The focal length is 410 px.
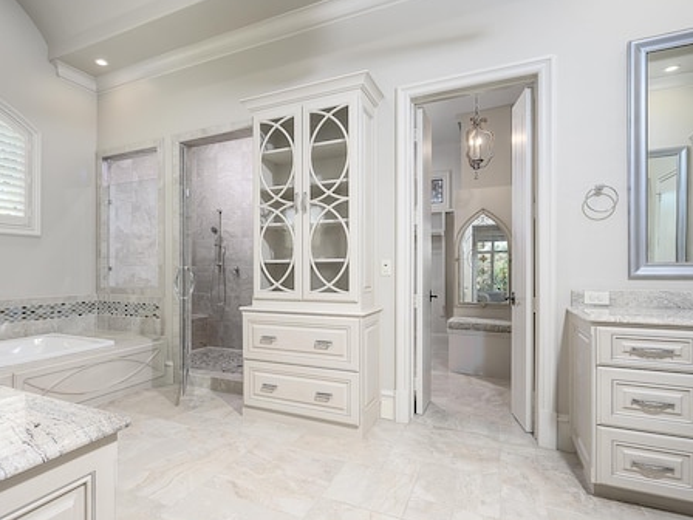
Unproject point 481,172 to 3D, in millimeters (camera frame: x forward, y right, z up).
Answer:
(5027, 1539, 1013)

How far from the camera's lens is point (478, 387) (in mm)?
3839

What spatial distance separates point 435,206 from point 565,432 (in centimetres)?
410

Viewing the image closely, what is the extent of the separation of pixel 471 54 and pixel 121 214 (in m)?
3.41

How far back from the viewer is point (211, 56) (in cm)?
349

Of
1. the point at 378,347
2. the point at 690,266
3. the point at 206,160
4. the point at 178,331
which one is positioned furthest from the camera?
the point at 206,160

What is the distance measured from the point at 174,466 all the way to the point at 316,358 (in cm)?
104

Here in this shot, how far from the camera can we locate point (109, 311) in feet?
12.6

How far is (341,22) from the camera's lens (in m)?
3.07

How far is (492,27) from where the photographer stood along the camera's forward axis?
275 centimetres

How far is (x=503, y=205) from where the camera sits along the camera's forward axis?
15.7ft

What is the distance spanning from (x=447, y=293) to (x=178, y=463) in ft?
15.7

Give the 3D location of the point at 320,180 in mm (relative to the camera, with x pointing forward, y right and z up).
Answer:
(2839, -197, 550)

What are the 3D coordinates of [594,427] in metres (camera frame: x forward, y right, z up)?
(2.02, 1.13, -0.78)

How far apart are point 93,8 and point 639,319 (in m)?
4.26

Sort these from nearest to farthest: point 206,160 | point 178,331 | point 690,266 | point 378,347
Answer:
point 690,266
point 378,347
point 178,331
point 206,160

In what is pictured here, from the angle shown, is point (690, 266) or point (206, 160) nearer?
point (690, 266)

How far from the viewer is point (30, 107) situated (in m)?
3.35

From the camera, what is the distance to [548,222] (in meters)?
2.60

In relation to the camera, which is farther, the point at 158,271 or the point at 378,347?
the point at 158,271

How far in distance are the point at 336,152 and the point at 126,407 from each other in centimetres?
250

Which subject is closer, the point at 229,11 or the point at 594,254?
the point at 594,254

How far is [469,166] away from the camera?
504 centimetres
